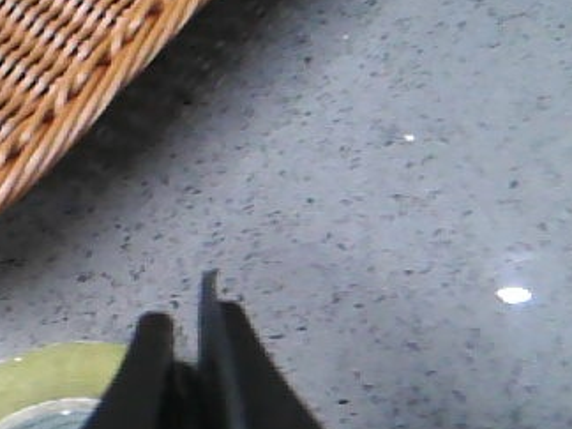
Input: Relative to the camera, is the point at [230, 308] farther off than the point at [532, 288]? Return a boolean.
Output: false
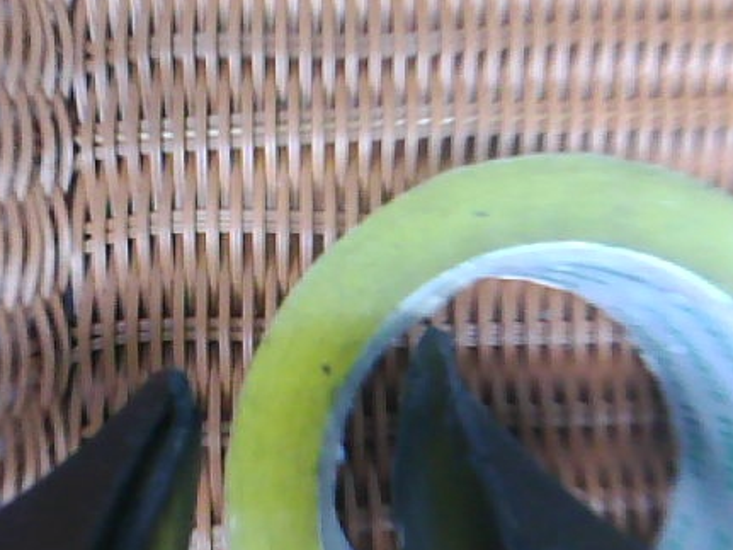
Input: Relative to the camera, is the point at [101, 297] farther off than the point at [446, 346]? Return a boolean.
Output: true
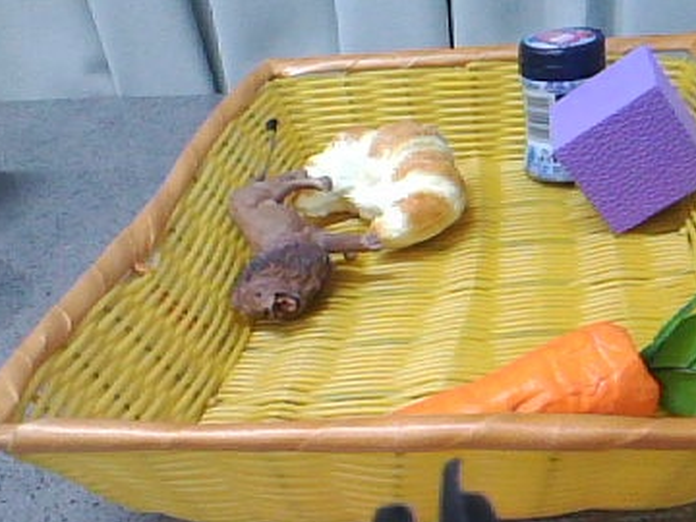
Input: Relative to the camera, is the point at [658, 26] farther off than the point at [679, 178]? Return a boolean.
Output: true
